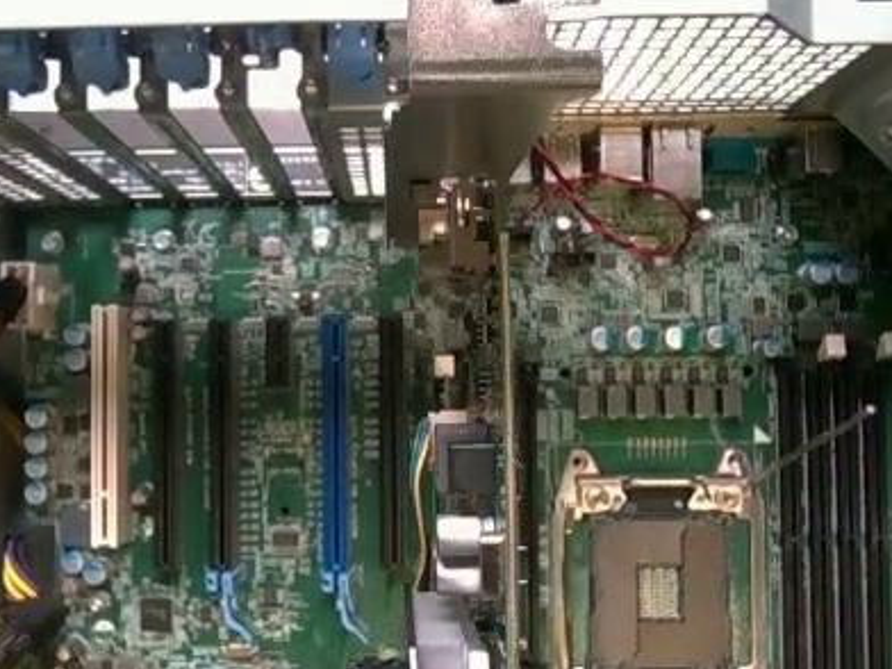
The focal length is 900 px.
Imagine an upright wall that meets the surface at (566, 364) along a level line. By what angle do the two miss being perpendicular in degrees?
4
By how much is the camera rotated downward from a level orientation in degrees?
82
